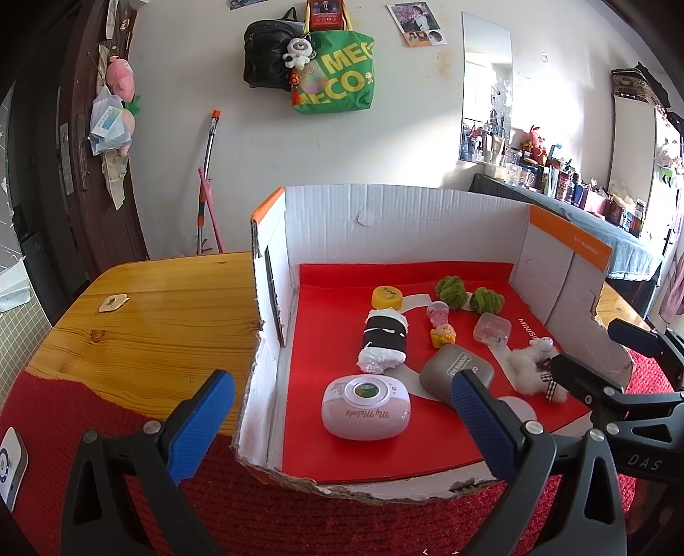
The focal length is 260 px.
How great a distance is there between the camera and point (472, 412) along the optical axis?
82 millimetres

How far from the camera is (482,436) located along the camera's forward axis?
73mm

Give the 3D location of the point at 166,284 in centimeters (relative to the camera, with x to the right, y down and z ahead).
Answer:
(-23.6, -1.5, 29.7)

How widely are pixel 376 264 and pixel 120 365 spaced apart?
261 mm

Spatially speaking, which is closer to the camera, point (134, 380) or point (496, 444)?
point (496, 444)

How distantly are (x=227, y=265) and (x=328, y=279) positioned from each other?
0.196m

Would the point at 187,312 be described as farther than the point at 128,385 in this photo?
Yes

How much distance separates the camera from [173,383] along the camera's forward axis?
0.171 metres

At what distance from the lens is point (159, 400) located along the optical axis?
15.3cm

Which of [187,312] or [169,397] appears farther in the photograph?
[187,312]

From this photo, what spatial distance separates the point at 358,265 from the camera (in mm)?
248

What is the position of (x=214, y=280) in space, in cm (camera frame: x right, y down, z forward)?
(-17.2, -2.1, 32.5)

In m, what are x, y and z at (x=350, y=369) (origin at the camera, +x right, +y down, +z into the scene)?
(0.006, 0.051, 0.178)

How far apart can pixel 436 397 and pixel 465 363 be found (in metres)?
0.030

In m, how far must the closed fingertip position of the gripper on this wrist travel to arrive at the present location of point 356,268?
0.134

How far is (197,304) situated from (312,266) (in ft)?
0.486

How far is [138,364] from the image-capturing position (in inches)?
6.93

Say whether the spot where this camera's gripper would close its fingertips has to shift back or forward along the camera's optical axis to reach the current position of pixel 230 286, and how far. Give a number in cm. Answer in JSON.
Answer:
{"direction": "forward", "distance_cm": 18.4}

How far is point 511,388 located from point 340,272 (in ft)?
0.589

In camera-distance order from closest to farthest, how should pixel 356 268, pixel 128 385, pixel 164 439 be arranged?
pixel 164 439 → pixel 128 385 → pixel 356 268

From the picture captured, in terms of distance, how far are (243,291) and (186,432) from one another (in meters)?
0.263

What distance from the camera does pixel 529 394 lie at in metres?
0.139

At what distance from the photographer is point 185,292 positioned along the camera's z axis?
29.1 centimetres

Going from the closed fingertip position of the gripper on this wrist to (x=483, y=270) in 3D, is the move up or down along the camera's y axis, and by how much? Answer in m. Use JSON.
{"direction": "up", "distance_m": 0.062}

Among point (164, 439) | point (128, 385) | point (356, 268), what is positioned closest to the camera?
point (164, 439)

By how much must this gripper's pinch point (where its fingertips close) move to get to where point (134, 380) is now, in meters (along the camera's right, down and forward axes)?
(-0.173, 0.035, 0.031)

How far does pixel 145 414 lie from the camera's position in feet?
0.457
